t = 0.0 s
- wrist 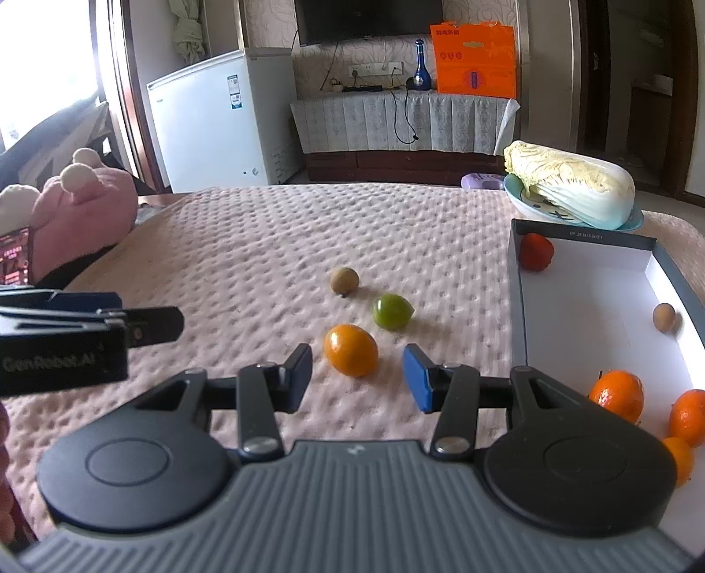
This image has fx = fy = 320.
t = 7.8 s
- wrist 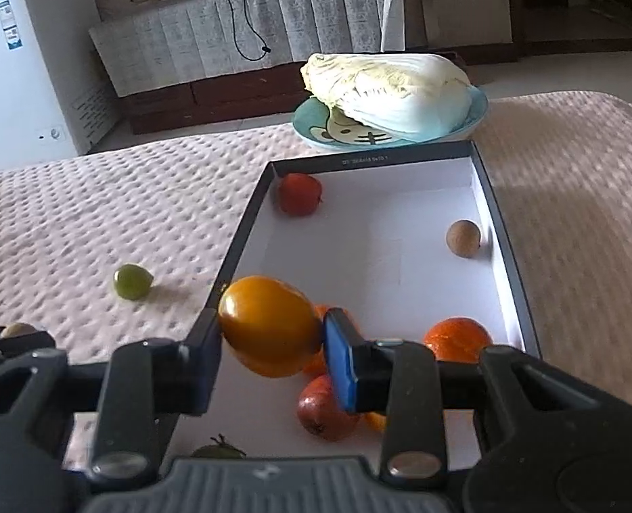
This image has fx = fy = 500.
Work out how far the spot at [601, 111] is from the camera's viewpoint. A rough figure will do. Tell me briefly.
About 0.48 m.
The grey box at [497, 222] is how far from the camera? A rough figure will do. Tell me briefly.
Around 0.30 m.
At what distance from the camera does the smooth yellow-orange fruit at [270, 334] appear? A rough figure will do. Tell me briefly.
About 0.14 m from the camera.
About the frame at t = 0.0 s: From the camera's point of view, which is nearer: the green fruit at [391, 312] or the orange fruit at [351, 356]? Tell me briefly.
The orange fruit is in front.
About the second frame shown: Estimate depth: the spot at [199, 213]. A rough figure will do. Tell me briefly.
I'd estimate 0.45 m.
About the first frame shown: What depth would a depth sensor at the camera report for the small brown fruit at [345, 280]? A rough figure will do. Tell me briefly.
Depth: 0.28 m.
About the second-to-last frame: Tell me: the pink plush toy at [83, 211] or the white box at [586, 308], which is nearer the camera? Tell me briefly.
I'd say the white box.
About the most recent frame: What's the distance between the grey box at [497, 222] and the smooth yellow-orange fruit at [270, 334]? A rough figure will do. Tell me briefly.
It comes to 0.21 m.
